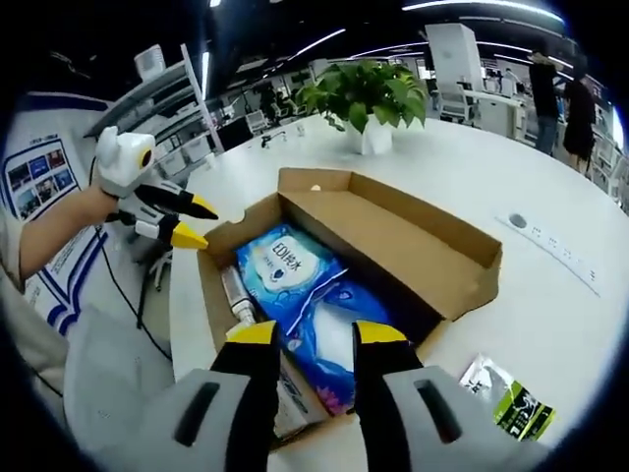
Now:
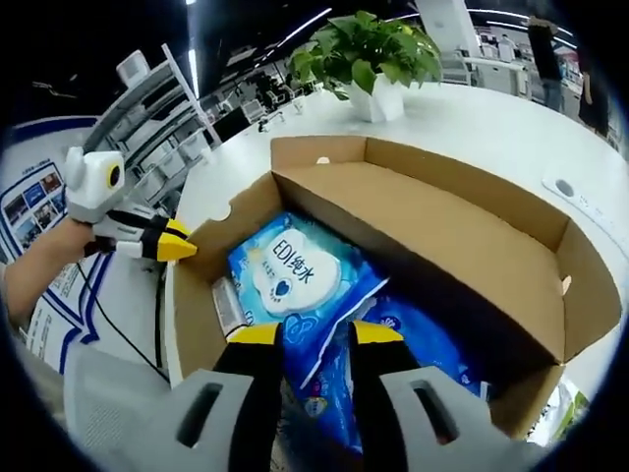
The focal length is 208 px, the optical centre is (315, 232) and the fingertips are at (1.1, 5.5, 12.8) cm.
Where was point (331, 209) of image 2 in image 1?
[317, 225]
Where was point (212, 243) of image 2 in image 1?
[226, 240]
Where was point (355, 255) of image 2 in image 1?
[329, 255]
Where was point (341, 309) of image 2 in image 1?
[315, 285]
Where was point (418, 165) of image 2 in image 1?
[387, 198]
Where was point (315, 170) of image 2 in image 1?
[310, 195]
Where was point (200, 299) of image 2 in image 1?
[212, 280]
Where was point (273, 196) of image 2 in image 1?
[276, 210]
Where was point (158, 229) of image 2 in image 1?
[175, 219]
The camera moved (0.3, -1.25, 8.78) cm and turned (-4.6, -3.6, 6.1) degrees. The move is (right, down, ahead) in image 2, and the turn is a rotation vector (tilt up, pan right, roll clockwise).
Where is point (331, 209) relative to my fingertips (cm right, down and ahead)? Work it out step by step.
Match in image 1: (317, 225)
Lens distortion: small
Corrected for the turn = (317, 225) rotated by (4.6, 3.6, -6.1) degrees = (328, 207)
Parallax in x = 328 - 331 = -3 px, too small to triangulate
Depth ≈ 15.4 cm
Right of the camera = (x - centre x) · depth / focal length = (331 - 315) · 15.4 / 208 = 1.2 cm
Down from the camera = (y - centre y) · depth / focal length = (209 - 232) · 15.4 / 208 = -1.7 cm
Offset = (right, down, depth) - fingertips = (1.2, -1.7, 15.4) - (1.1, 5.5, 12.8) = (0.1, -7.2, 2.6) cm
If I closed now, would that point be between the fingertips? no
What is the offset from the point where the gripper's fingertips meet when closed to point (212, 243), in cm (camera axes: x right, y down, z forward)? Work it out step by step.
Match in image 1: (226, 240)
Lens distortion: too large to triangulate
Depth ≈ 22.5 cm
Right of the camera ≈ -12.2 cm
Down from the camera ≈ 1.3 cm
Offset = (right, down, depth) - fingertips = (-12.2, 1.3, 22.5) - (1.1, 5.5, 12.8) = (-13.3, -4.2, 9.7) cm
If I closed now, would that point be between the fingertips? no
